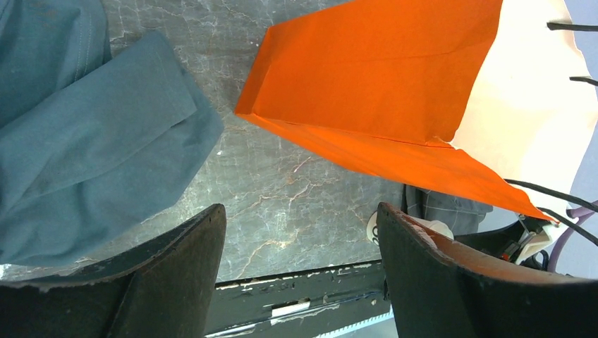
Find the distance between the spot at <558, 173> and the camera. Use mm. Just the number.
287
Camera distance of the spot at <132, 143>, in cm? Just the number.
27
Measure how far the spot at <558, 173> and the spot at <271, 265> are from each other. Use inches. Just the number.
14
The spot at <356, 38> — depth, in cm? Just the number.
22
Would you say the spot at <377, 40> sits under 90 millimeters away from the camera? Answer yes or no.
No
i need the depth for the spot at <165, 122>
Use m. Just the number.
0.29
